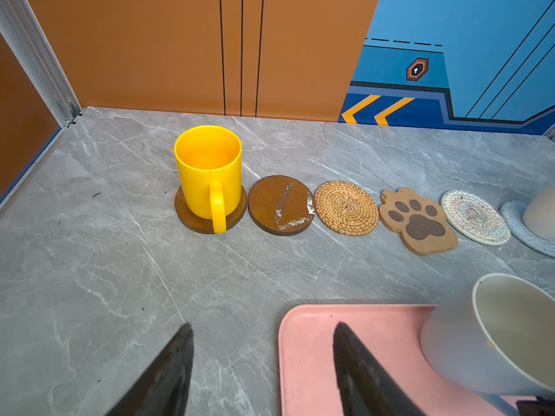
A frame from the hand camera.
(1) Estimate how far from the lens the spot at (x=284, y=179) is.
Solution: 402 mm
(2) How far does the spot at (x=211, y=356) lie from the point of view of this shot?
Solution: 248 mm
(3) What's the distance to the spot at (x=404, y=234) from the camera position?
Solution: 373 mm
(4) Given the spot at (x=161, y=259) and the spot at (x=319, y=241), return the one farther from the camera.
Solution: the spot at (x=319, y=241)
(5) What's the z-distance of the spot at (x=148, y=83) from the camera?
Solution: 475 mm
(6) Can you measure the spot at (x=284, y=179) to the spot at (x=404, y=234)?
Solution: 205 mm
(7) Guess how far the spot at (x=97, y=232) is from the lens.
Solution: 312 mm
